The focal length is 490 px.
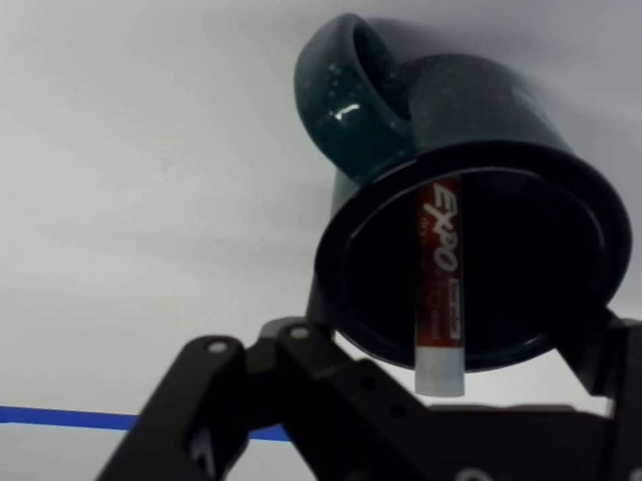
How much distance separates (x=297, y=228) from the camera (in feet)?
0.872

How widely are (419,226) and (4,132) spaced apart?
200mm

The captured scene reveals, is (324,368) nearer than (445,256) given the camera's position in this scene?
Yes

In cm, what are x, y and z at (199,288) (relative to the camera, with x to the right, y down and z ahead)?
(-7.3, 2.9, 30.0)

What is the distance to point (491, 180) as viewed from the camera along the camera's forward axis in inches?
7.95

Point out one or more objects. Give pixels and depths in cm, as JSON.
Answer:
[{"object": "marker", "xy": [441, 288], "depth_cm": 16.9}]

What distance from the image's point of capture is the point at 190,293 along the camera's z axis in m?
0.304

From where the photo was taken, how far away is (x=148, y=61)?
21.4 cm

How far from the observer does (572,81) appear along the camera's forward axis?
20.5 centimetres

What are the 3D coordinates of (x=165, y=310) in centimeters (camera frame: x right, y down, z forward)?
(-9.8, 4.4, 31.6)

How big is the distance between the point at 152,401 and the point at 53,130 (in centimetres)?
18.8

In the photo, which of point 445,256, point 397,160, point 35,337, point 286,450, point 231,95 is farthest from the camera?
point 286,450

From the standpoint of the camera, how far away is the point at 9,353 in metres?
0.354

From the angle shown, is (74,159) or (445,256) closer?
(445,256)

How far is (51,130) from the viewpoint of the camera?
0.238 meters

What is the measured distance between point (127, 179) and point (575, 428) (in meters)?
0.228

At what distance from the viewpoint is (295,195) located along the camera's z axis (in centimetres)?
25.2

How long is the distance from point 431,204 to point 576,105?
0.309ft
